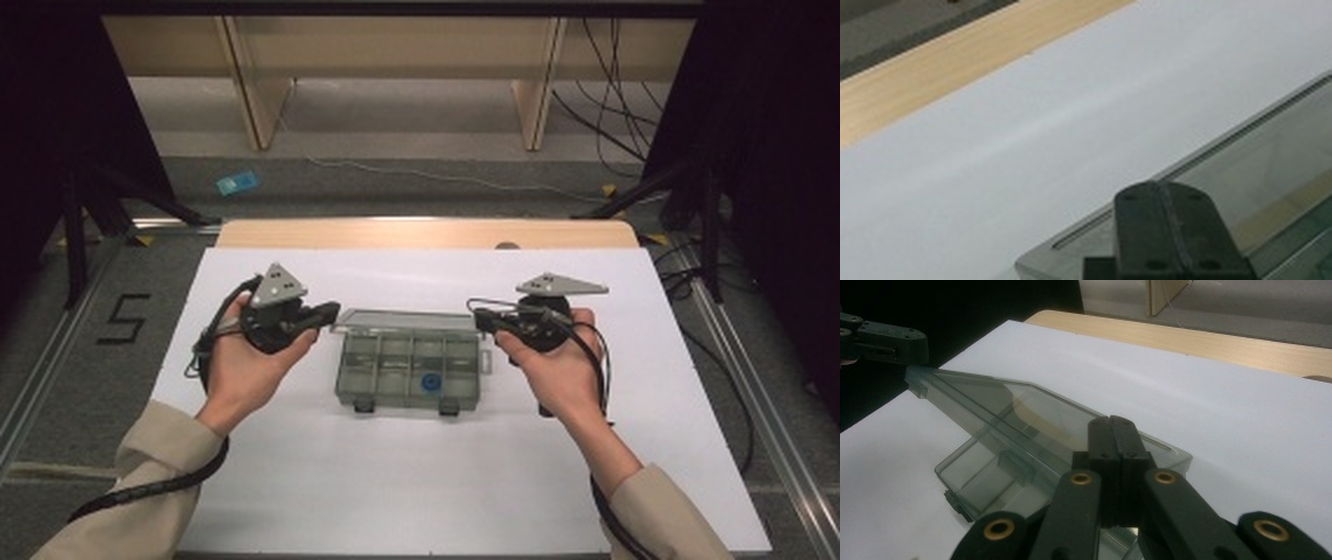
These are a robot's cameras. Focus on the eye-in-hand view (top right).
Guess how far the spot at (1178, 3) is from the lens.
43.1 cm

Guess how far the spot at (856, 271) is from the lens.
26.7 cm

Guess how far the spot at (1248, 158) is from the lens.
26.3 cm

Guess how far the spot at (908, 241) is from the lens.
27.8 cm

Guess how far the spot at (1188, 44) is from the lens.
39.1 cm

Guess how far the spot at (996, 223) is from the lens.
28.3 cm

